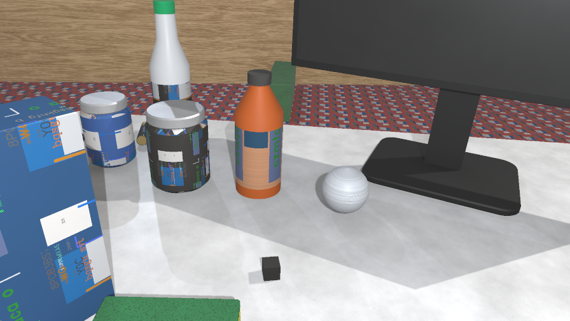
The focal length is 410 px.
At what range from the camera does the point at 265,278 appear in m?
0.413

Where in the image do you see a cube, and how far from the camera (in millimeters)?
[271,268], 408 millimeters

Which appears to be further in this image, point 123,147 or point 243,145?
point 123,147

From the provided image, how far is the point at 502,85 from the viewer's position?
548mm

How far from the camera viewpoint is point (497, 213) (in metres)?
0.538

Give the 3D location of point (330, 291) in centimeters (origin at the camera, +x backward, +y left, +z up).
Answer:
(-40.6, -4.5, -13.1)

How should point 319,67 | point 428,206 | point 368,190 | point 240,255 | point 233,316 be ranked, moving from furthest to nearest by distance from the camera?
point 319,67 > point 428,206 > point 368,190 > point 240,255 > point 233,316

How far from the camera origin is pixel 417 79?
0.593 meters

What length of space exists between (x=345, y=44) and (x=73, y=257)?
46.6 centimetres

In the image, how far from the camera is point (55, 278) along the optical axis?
1.070ft

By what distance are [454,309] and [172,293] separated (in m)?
0.273

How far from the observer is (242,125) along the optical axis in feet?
1.671

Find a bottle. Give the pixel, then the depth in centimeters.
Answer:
[258, 139], 51.1 centimeters

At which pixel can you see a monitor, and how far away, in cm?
[452,63], 56.3 cm

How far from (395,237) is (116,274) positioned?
31.5cm

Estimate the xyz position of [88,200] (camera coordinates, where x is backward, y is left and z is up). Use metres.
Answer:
(-0.326, 0.158, -0.032)

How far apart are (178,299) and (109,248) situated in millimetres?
154

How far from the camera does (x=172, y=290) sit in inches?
15.70

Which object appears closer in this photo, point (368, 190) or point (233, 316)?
point (233, 316)

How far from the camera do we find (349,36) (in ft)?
2.001

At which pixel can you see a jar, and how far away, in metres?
(107, 128), 0.580 metres
